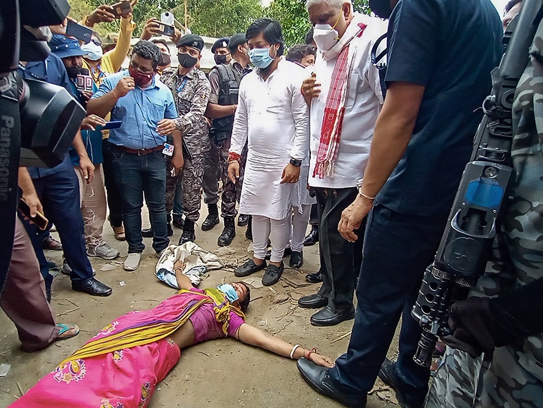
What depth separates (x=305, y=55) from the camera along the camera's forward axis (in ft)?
14.6

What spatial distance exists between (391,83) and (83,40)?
268cm

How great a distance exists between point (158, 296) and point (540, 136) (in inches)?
110

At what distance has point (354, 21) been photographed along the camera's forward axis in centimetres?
234

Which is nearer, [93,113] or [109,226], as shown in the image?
[93,113]

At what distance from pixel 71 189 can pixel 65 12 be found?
229cm

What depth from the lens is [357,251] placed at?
2708 millimetres

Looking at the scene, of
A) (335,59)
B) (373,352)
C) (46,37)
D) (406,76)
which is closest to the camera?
(46,37)

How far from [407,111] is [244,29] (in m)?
23.2

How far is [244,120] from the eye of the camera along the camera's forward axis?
3.44 meters

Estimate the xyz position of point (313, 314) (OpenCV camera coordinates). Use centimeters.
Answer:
(31, 83, 279)

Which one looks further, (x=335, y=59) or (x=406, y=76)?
(x=335, y=59)

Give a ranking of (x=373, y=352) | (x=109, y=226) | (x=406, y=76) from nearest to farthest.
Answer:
(x=406, y=76) < (x=373, y=352) < (x=109, y=226)

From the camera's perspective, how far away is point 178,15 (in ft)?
69.0

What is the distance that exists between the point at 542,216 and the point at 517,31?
0.44m

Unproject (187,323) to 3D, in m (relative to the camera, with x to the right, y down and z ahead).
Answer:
(-0.54, 0.77, 2.33)

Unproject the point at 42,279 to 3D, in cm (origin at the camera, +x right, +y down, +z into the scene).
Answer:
(-141, 47, 215)

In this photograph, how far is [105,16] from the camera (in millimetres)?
3192

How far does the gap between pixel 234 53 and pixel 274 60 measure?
6.06ft

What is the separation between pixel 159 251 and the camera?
3.71 meters

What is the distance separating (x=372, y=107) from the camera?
2290 millimetres

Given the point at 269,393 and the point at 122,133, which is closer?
the point at 269,393

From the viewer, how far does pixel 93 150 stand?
3.48 m
